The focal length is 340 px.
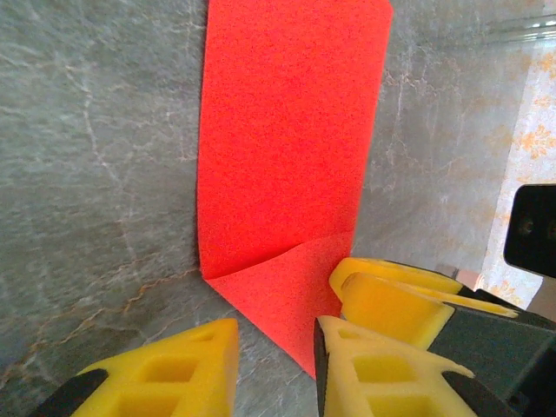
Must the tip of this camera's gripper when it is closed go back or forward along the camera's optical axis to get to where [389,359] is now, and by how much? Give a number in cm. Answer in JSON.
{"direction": "back", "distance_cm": 2.4}

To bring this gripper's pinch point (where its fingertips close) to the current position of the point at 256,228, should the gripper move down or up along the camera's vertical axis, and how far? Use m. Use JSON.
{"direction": "up", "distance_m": 0.028}

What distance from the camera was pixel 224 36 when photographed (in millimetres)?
94

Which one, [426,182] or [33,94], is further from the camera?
[426,182]

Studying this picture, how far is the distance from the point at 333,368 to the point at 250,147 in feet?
0.23

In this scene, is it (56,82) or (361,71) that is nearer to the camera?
(56,82)

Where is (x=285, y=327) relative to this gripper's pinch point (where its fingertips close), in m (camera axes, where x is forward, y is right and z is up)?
(0.049, 0.004, -0.015)

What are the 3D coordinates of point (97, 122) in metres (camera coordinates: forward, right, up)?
(0.074, -0.039, 0.019)

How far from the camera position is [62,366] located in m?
0.08

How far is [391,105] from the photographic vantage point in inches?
7.31

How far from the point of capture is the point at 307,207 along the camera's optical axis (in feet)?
0.45

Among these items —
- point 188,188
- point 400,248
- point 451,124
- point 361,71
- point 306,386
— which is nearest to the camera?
point 188,188

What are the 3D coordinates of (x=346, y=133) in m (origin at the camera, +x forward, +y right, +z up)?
(0.150, 0.032, 0.033)

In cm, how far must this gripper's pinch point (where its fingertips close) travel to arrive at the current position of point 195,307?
2.8

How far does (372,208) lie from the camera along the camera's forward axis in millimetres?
191

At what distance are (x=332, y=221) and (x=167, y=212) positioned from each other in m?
0.08

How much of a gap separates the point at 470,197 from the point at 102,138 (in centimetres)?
41.4

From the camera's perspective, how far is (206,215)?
0.333ft

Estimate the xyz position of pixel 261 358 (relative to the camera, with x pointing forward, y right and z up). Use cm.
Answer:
(13.7, -0.5, -6.0)

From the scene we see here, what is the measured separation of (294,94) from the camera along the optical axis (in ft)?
0.39

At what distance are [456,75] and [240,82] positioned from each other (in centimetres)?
23.5

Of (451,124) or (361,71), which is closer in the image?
(361,71)

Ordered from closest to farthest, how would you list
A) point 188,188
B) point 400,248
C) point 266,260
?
point 188,188
point 266,260
point 400,248

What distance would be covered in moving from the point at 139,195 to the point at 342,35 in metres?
0.10

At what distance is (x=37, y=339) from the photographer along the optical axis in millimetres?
73

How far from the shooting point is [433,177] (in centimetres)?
26.8

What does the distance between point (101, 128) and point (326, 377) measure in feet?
0.24
